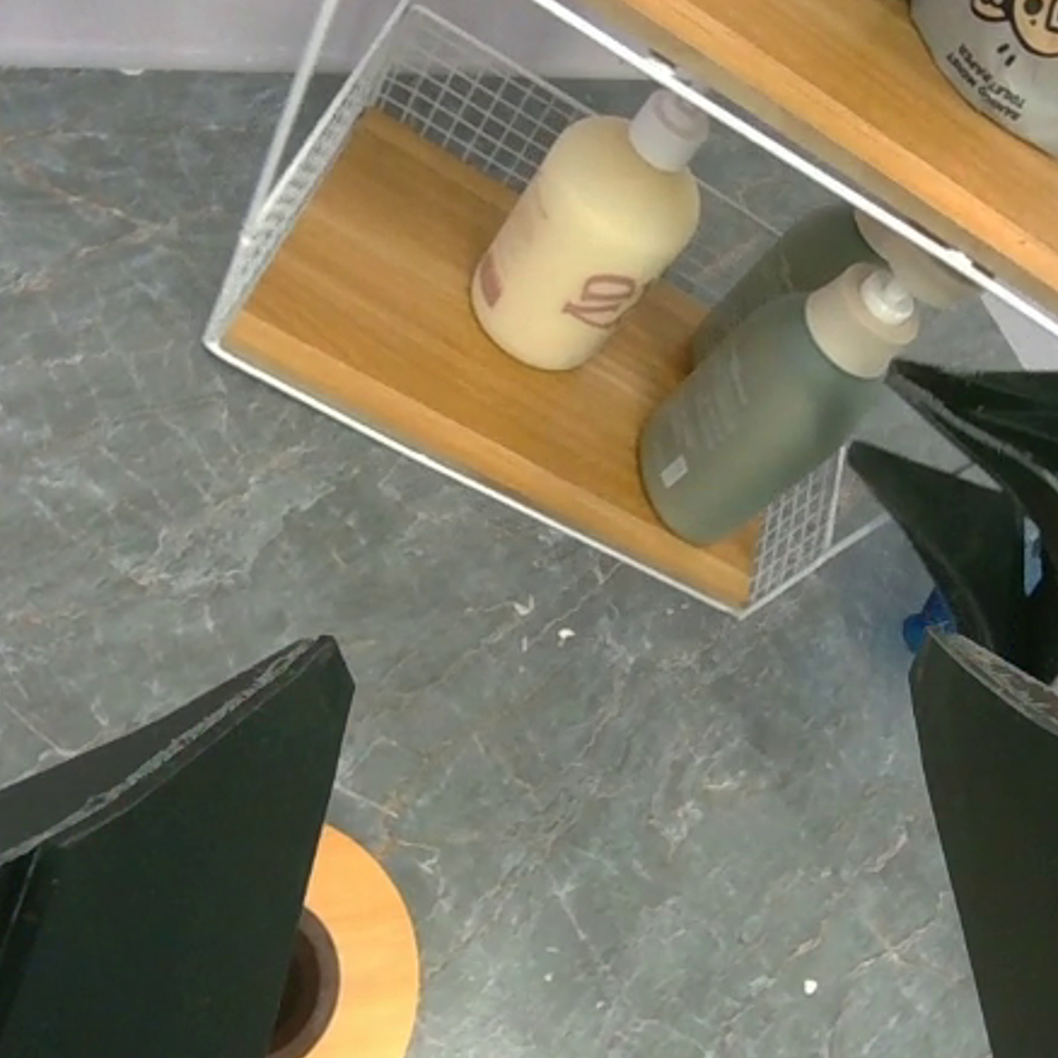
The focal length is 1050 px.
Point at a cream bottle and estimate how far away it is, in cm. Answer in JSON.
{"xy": [590, 240], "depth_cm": 48.8}
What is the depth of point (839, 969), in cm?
50.6
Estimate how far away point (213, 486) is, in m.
0.45
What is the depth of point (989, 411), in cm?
38.7
